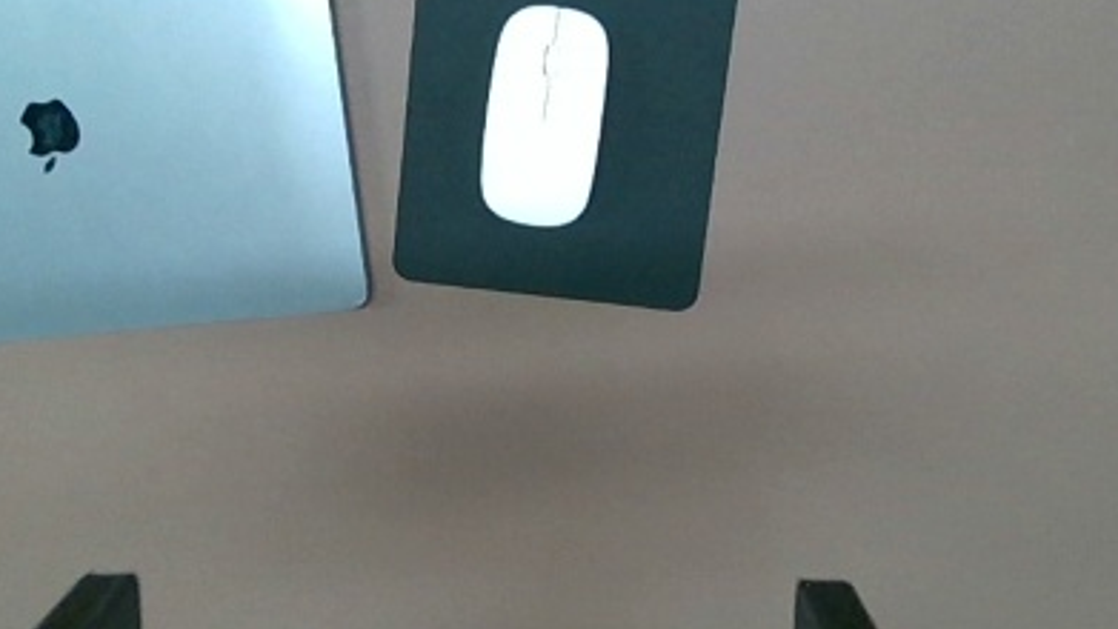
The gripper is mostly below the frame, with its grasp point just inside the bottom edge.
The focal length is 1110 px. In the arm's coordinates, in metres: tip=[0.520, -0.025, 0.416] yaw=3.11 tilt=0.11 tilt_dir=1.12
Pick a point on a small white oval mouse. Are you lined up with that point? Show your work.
Small white oval mouse: at (541, 138)
Where the gripper would land: (556, 158)
Error right in the picture: about -0.007 m
Error up in the picture: about 0.010 m
Picture right, in the arm's axes = (cos(yaw), sin(yaw)) = (cos(3.11), sin(3.11)) = (-1.000, 0.032)
Picture up, in the arm's axes = (-sin(yaw), cos(yaw)) = (-0.032, -1.000)
Move = error right * picture right + error up * picture up = -0.007 * (-1.000, 0.032) + 0.010 * (-0.032, -1.000) = (0.007, -0.010) m
Goal = tip + move = (0.520, -0.025) + (0.007, -0.010) = (0.527, -0.035) m
Distance to move = sqrt(0.007^2 + (-0.010)^2) = 0.012 m
Lined up (within 0.02 m)? 0.012 < 0.02, so yes
